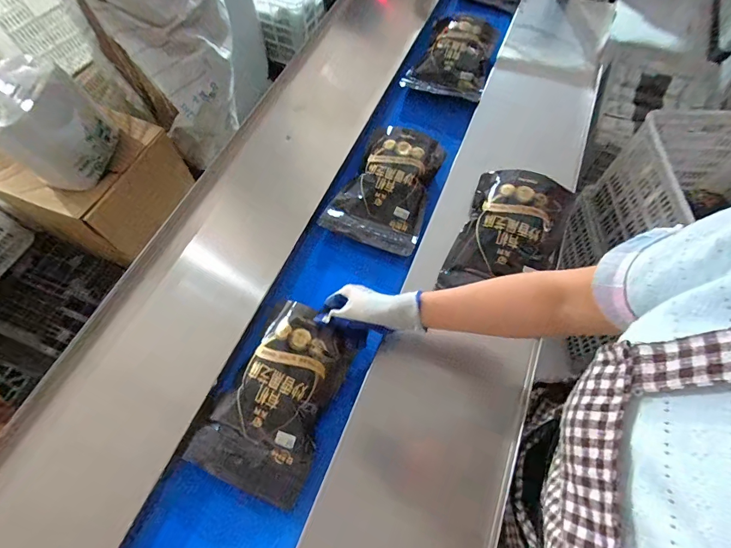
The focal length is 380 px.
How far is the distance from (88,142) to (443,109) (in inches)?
38.61

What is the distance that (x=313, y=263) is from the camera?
0.65 metres

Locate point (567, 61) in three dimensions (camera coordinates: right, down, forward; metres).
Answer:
(0.519, -0.547, 0.965)

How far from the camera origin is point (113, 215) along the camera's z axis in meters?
1.13

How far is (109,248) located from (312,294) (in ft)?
2.98

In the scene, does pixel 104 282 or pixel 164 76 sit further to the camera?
pixel 104 282

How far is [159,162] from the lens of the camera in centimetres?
123.1

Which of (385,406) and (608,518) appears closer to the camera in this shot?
(608,518)

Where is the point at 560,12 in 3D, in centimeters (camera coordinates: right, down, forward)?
(45.1, -60.5, 87.0)

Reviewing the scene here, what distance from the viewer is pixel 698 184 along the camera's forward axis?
1.12 m

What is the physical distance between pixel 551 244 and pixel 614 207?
26.43 inches

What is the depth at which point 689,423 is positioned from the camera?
0.20 m

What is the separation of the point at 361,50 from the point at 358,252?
1.04 metres

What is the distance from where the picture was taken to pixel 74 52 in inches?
45.73

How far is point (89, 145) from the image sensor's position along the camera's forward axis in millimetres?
1060

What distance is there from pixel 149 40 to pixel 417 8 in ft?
2.59

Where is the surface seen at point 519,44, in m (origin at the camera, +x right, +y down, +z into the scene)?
(0.377, -0.563, 0.919)

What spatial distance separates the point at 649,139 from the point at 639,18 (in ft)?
4.76

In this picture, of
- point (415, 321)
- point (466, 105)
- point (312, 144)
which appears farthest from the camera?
point (312, 144)

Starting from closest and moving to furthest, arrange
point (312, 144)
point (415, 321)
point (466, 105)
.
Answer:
point (415, 321)
point (466, 105)
point (312, 144)

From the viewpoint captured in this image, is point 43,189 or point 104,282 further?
point 104,282

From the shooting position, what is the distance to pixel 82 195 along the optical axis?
1.09 meters

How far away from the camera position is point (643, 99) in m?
1.42
